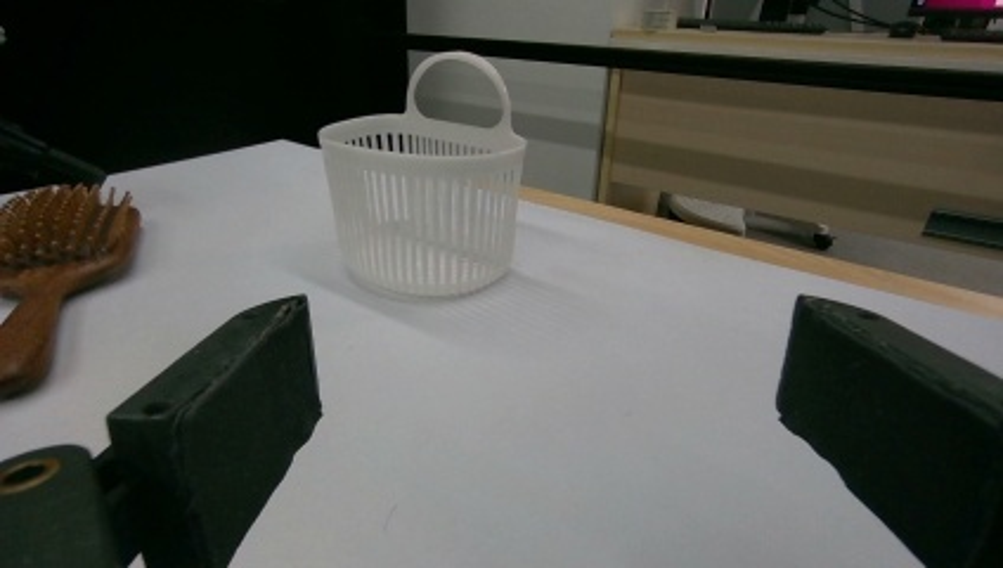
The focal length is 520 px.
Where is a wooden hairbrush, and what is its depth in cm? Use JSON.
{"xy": [67, 233], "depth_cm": 35.4}
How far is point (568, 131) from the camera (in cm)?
156.0
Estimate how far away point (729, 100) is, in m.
1.307
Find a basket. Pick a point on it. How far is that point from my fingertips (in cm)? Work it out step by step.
Where the fingertips would meet: pixel (541, 313), depth ≈ 11.2 cm
Basket: pixel (422, 171), depth ≈ 29.0 cm
Ahead = object depth - fingertip depth = 29.0 - 11.2 = 17.8 cm
Right of the fingertips ≈ -5.3 cm
Down from the fingertips ≈ -7.0 cm
Straight-line distance = sqrt(ahead^2 + right^2 + down^2) = sqrt(17.8^2 + (-5.3)^2 + (-7.0)^2) = 19.8 cm
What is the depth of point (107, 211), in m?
0.387
